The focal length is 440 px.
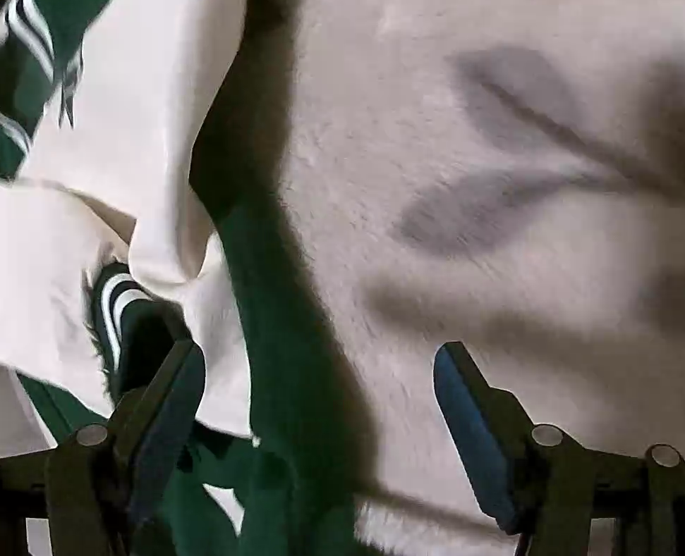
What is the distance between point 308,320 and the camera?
0.548 ft

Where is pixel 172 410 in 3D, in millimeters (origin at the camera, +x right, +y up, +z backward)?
(-37, -30, -88)

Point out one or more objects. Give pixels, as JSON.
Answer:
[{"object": "jacket", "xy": [279, 356]}, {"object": "striped cuff", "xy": [120, 300]}]

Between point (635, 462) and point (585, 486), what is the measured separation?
0.018 metres

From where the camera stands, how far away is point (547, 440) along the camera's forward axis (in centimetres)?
7.1

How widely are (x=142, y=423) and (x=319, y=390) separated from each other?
9.7 centimetres

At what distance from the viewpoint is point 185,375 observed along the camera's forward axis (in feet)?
0.325

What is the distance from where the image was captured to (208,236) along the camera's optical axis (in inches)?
6.70

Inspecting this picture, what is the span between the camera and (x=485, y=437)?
0.255 feet

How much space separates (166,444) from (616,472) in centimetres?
9.0

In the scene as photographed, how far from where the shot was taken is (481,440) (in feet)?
0.261

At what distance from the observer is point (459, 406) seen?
0.093m

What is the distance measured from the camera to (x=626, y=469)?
0.209 ft

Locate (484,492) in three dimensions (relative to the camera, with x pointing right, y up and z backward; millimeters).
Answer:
(28, -43, -76)

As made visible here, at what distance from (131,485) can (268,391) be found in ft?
0.328
